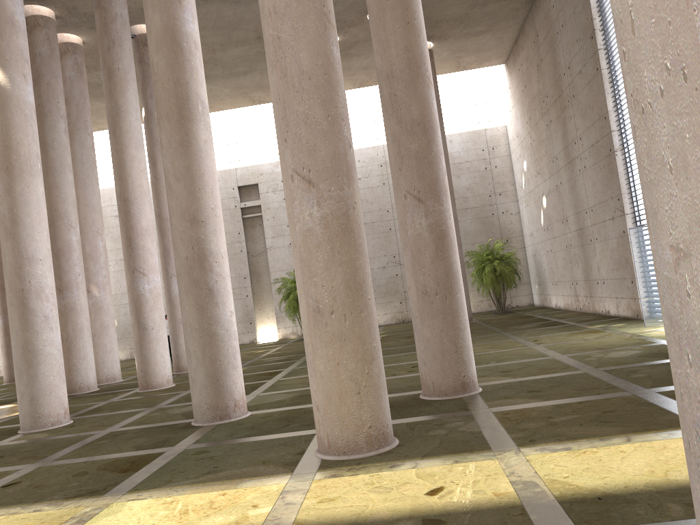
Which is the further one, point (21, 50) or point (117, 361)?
point (117, 361)

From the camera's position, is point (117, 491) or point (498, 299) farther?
point (498, 299)

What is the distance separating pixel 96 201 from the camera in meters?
18.2

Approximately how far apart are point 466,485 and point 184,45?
24.8 feet

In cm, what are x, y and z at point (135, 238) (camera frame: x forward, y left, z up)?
(1451, 513, 56)

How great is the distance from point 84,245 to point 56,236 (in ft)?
5.83

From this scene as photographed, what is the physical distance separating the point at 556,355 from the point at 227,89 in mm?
18294

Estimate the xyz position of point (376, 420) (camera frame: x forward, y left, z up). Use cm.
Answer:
(603, -26, -158)

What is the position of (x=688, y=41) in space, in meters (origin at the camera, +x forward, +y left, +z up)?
(2.04, -1.14, 0.75)

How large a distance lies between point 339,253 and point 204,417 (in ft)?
13.7

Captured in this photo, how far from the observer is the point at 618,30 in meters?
2.38

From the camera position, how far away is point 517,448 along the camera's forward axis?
18.0ft

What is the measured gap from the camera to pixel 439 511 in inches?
166

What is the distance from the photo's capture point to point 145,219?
48.2ft

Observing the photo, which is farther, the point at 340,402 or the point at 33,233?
the point at 33,233

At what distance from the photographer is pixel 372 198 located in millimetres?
27827

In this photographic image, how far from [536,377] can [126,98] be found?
11.5m

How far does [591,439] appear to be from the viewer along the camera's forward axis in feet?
17.8

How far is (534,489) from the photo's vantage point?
4409 mm

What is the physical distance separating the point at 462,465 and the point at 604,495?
4.42 ft

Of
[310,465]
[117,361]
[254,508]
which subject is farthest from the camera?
[117,361]

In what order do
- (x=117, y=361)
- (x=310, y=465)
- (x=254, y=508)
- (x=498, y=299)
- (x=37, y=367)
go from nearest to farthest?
1. (x=254, y=508)
2. (x=310, y=465)
3. (x=37, y=367)
4. (x=117, y=361)
5. (x=498, y=299)

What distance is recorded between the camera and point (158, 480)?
20.0 ft
